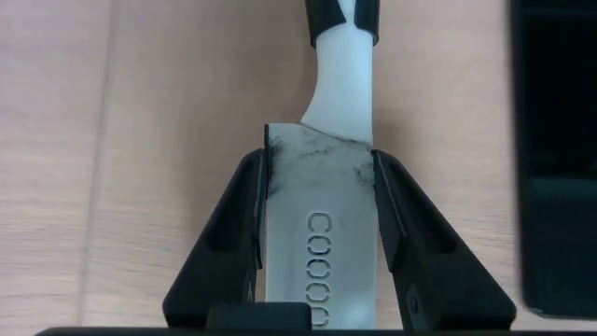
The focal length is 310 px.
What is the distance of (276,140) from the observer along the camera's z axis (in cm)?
12.1

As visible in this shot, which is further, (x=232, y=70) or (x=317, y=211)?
(x=232, y=70)

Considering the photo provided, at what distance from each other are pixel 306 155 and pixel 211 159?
2.76 inches

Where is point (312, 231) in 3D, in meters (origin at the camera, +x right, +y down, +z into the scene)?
(0.005, 0.024, 0.117)

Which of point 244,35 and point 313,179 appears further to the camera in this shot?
point 244,35

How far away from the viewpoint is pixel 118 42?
6.55 inches

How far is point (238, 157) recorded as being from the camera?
0.552 feet

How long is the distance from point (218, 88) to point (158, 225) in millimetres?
81

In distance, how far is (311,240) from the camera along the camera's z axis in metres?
0.117

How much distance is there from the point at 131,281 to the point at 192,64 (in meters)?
0.122

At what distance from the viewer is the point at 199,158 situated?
0.168 metres

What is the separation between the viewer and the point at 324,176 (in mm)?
119

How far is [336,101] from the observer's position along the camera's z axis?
12.2 cm

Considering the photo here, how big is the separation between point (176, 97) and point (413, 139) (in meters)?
0.131

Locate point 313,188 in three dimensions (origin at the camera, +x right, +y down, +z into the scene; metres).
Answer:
(0.006, 0.008, 0.119)

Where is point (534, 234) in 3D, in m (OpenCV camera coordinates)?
(0.125, 0.035, 0.162)

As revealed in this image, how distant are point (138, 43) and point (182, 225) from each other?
103mm

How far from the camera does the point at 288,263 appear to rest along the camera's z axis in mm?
116

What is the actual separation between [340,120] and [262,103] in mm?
60

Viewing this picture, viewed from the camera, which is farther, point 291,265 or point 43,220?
point 43,220

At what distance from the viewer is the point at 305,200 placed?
118 mm
